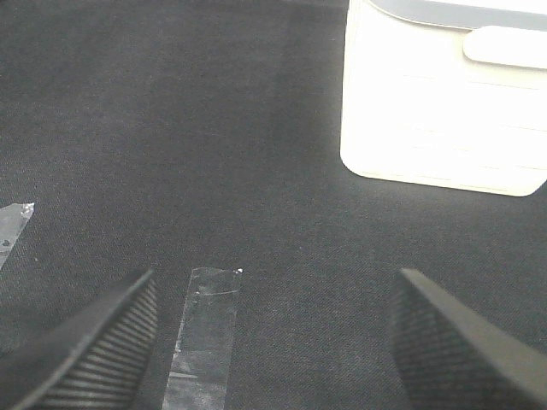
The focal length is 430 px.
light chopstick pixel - Not visible.
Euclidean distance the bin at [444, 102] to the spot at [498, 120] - 5.1 centimeters.
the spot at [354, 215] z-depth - 43.4 centimeters.
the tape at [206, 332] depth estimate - 35.4 centimeters.
